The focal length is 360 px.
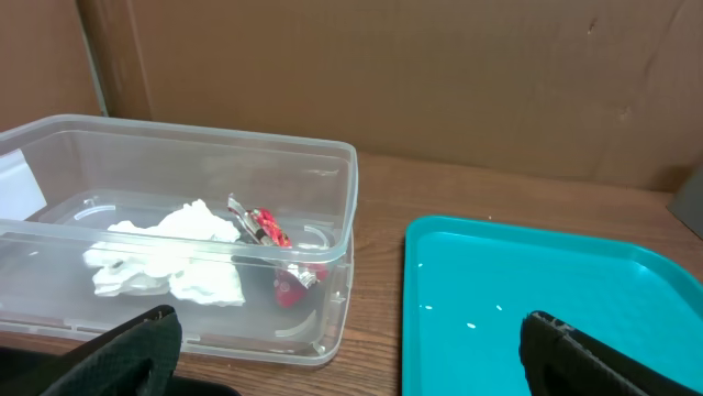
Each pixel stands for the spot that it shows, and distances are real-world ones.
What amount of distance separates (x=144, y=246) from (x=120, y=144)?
223mm

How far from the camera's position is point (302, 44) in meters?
0.552

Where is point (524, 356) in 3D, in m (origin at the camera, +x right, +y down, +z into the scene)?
(0.045, 0.042, 0.094)

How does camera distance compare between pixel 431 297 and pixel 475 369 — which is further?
pixel 431 297

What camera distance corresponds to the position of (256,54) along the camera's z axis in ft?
1.872

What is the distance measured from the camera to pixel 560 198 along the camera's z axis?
0.529 m

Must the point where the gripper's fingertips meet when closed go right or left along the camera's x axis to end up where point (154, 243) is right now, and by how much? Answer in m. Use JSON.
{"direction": "left", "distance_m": 0.118}

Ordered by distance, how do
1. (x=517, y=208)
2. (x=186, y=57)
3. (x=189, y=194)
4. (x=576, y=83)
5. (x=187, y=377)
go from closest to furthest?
(x=187, y=377) → (x=189, y=194) → (x=517, y=208) → (x=576, y=83) → (x=186, y=57)

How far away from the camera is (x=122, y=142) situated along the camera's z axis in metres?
0.375

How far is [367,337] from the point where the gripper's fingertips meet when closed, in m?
0.206

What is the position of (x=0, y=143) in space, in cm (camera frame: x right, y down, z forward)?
(-30.6, -4.8, 30.6)

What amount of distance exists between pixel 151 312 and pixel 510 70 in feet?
1.865

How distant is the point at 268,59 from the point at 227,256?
44.6 cm

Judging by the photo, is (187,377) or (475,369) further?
(475,369)

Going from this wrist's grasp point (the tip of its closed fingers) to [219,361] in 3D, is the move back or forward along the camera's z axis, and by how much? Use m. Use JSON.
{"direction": "forward", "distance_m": 0.162}

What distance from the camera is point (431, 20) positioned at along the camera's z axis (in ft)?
1.670

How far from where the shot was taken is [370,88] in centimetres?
57.1

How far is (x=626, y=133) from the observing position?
55.0cm

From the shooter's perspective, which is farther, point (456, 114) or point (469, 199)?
point (456, 114)

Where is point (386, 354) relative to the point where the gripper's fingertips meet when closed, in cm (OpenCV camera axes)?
(2.6, 8.6, 17.9)

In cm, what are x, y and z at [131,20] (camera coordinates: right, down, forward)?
(-36.1, -28.9, 57.2)

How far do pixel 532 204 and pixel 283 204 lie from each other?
13.63 inches

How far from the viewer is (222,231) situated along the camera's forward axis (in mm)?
319

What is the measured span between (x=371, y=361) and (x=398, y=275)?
0.332 ft

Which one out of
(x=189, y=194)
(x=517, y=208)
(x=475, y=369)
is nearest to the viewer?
(x=475, y=369)

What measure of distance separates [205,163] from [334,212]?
0.152 meters

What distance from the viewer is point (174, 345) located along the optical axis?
92mm
